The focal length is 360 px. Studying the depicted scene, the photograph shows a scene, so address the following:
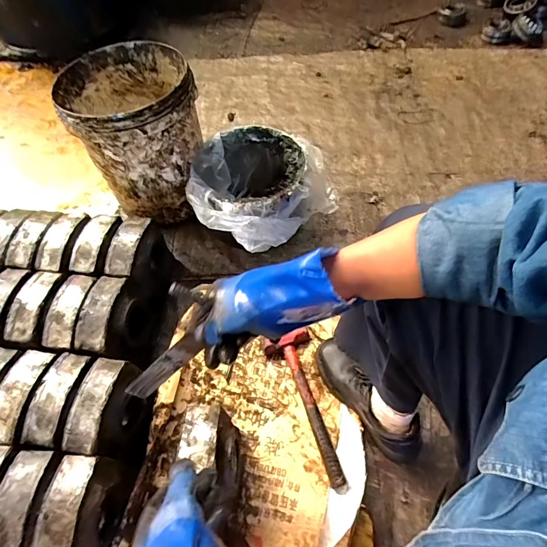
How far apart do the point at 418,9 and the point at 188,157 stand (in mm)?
983

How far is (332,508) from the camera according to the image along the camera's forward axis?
65.0 centimetres

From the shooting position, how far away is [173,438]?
2.357 feet

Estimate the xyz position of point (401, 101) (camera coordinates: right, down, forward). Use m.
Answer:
(0.395, -0.530, 1.113)

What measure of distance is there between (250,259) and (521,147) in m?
0.817

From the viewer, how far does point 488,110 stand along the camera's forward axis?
1047 mm

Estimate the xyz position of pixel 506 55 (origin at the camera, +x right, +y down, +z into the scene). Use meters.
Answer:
(0.709, -0.661, 1.097)

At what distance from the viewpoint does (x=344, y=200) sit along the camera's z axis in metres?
0.996

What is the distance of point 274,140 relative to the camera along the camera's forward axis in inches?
36.87

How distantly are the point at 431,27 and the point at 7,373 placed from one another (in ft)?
4.932

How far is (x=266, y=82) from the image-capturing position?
4.080ft

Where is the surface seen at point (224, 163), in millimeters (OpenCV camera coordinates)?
(-127, -284, 928)

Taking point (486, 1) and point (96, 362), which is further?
point (486, 1)

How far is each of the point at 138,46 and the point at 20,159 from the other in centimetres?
65.9

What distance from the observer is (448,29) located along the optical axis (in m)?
1.178

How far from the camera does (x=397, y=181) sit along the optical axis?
101.3 cm

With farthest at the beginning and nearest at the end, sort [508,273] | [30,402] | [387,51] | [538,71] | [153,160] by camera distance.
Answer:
[387,51] > [538,71] > [153,160] > [30,402] > [508,273]

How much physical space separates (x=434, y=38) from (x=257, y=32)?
0.640 m

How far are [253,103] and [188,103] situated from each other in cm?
48.8

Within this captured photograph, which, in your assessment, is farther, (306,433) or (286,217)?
(286,217)

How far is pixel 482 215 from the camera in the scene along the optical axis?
31.9 cm

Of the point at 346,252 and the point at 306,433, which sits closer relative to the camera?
the point at 346,252

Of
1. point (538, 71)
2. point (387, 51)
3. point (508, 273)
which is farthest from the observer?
point (387, 51)
